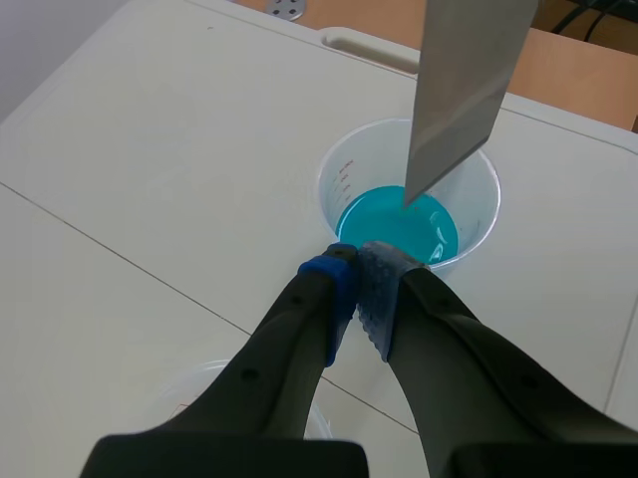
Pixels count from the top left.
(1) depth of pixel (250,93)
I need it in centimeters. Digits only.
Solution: 36.0
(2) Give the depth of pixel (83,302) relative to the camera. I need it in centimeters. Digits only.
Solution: 29.1
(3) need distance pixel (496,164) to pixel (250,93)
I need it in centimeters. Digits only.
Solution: 22.3
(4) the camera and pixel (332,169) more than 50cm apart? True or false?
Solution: false
